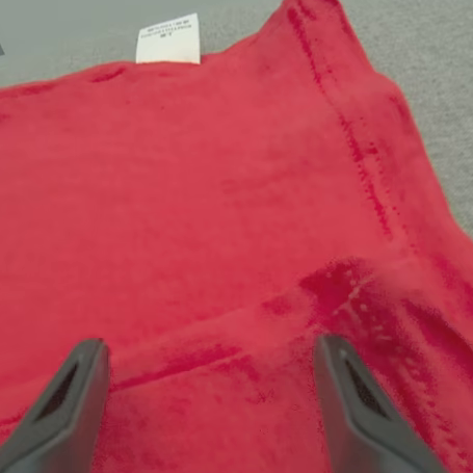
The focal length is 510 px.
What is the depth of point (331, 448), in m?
0.092
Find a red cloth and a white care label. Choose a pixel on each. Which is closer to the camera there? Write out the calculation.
Red cloth: at (184, 210), depth ≈ 15.3 cm
White care label: at (171, 38), depth ≈ 21.6 cm
Compare the depths: 15.3 < 21.6
Closer: red cloth
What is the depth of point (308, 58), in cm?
18.8
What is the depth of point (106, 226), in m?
0.155
